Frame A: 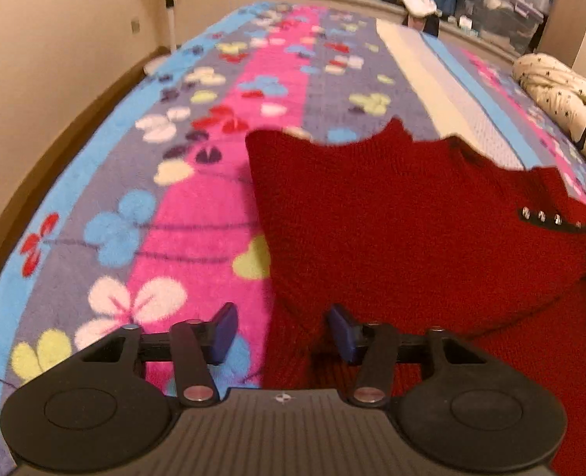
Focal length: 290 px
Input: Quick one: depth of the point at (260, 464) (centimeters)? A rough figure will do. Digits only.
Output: 4
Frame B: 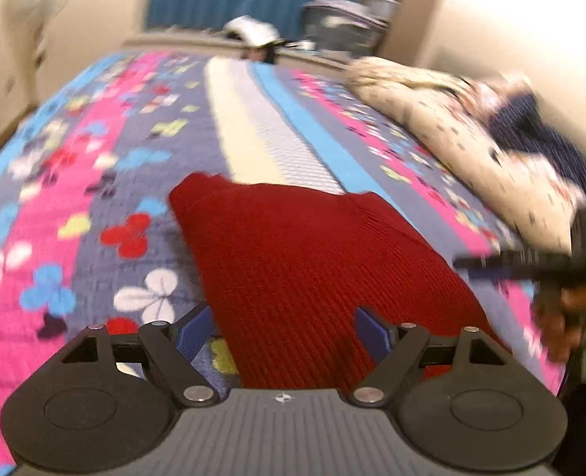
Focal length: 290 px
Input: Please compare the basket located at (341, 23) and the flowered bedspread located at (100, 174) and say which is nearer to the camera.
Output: flowered bedspread
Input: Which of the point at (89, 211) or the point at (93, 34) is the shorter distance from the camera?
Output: point at (89, 211)
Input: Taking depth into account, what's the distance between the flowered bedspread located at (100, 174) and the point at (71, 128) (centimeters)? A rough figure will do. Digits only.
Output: 22
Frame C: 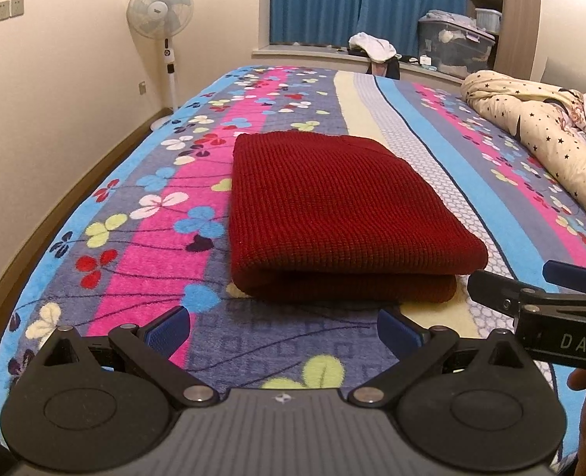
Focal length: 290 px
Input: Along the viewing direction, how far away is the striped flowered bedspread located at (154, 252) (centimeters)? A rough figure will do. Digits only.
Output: 31
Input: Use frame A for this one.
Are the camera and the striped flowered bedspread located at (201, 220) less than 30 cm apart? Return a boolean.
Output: true
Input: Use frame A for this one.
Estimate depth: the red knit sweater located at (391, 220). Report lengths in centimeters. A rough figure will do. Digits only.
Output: 22
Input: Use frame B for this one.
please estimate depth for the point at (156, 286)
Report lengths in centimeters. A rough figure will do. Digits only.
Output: 26
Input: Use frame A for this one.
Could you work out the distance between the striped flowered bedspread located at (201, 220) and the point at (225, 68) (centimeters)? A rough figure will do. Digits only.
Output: 33
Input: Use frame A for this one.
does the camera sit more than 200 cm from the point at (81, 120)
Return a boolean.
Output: false
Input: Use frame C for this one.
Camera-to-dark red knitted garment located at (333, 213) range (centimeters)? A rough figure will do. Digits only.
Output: 26
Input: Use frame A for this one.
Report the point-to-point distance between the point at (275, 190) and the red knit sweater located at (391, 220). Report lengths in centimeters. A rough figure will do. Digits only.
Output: 9
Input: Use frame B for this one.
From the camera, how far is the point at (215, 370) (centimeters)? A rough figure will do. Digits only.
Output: 21
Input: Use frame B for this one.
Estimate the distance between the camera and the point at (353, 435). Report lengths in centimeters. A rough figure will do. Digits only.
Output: 5
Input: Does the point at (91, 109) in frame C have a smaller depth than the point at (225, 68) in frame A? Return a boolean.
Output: false
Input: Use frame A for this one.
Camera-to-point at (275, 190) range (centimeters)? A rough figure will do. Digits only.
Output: 20
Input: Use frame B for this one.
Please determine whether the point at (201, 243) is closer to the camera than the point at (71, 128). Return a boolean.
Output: true
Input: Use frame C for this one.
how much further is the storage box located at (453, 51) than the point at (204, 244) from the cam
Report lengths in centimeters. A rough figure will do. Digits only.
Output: 129
